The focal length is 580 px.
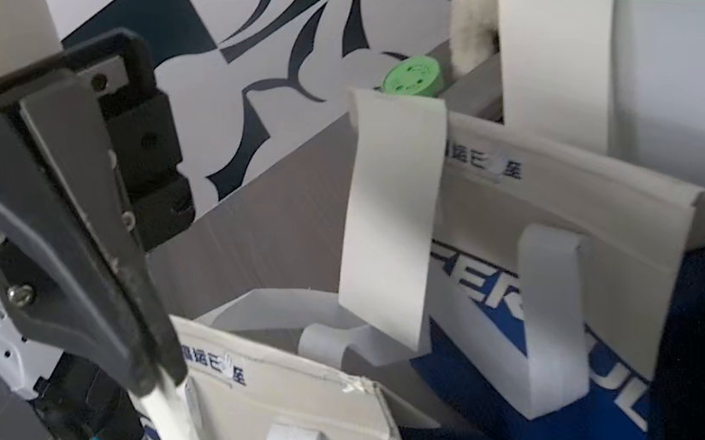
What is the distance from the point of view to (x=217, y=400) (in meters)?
0.327

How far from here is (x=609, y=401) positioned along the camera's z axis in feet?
1.094

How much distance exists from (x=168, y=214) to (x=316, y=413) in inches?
5.30

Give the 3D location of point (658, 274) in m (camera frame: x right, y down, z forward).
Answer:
(0.117, 0.018, 0.281)

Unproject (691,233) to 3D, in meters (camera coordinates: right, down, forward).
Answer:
(0.135, 0.002, 0.292)

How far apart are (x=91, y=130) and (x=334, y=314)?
0.964 ft

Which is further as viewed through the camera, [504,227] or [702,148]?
[702,148]

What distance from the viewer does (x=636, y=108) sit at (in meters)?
0.411

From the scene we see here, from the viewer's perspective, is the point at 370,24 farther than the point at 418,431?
Yes

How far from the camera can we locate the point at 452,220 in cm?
37.8

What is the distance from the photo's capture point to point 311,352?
31.4 cm

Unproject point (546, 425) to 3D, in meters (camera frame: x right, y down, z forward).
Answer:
(0.099, 0.104, 0.378)

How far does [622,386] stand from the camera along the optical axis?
32.2 cm

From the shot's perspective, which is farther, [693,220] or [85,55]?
[693,220]

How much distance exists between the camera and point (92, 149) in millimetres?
136

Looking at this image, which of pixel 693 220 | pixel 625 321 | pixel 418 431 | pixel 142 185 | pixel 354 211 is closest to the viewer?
pixel 142 185

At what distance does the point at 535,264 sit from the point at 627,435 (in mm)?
88

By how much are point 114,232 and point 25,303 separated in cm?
5.1

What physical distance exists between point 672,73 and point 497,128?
12.7 centimetres

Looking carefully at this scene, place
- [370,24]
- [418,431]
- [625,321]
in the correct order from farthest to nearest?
[370,24] → [418,431] → [625,321]

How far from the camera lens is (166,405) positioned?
119 millimetres

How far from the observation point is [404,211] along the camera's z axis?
36.5cm

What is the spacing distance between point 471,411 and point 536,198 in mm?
189
